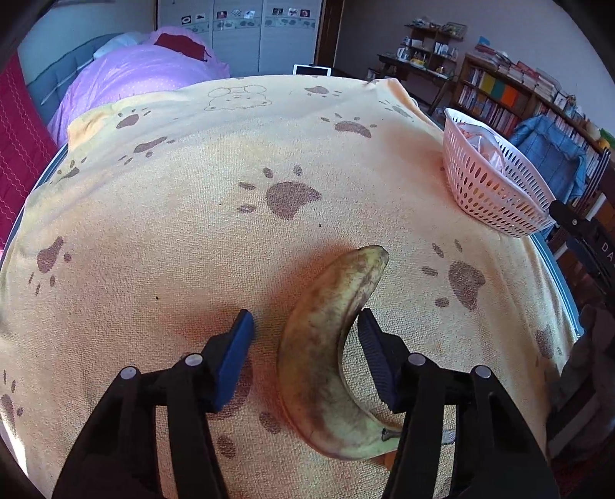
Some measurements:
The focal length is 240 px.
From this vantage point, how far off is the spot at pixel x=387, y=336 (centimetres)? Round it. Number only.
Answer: 9
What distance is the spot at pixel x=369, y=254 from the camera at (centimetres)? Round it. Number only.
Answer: 13
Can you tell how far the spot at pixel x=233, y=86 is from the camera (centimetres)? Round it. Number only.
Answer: 32
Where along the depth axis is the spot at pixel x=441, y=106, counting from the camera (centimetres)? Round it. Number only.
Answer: 161
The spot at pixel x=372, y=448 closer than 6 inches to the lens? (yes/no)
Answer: Yes.
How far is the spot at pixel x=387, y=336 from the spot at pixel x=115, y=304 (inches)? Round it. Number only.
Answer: 6
